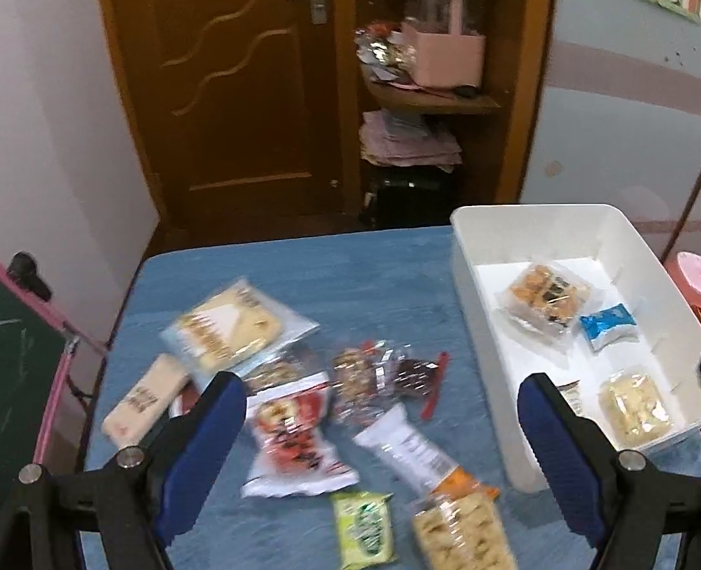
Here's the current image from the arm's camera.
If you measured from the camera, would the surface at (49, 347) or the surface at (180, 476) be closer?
The surface at (180, 476).
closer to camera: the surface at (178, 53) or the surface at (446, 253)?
The surface at (446, 253).
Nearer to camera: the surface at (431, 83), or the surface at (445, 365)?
The surface at (445, 365).
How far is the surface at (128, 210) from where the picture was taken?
Approx. 1.354 meters.
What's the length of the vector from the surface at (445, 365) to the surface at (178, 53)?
Approx. 1.397 meters.
